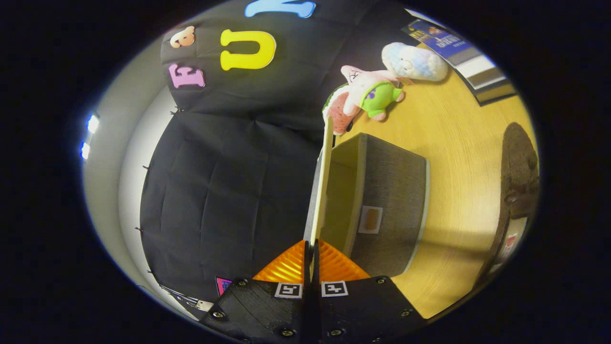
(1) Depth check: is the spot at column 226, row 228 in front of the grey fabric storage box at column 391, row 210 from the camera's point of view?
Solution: no
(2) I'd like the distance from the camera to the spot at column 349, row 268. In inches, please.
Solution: The depth is 3.5 inches.
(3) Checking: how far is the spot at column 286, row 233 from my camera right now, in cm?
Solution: That's 88.9 centimeters.
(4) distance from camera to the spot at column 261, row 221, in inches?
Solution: Roughly 34.6 inches from the viewpoint.
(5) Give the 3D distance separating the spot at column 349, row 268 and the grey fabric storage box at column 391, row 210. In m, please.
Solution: roughly 0.134 meters
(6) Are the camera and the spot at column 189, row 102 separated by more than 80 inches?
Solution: no
